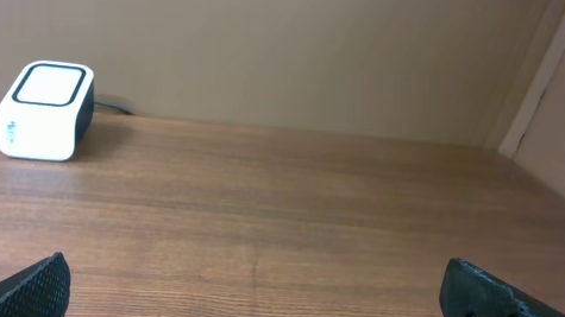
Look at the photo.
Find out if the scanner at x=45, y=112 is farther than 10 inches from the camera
Yes
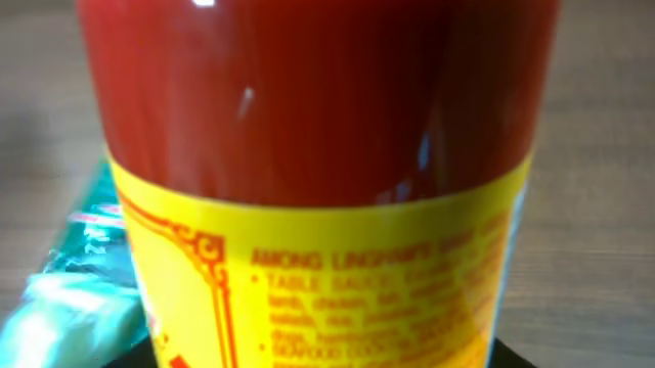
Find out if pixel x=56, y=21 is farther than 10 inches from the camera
Yes
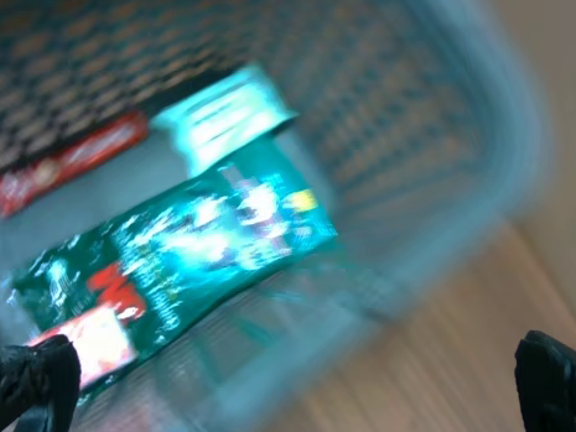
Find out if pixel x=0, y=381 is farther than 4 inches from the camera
No
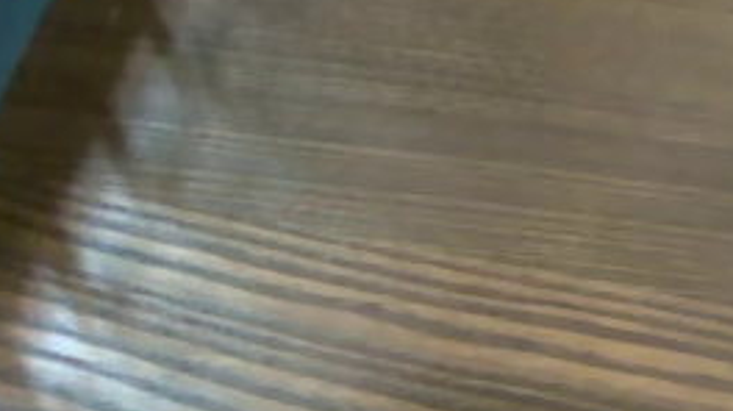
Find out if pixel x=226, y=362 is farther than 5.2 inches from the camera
Yes
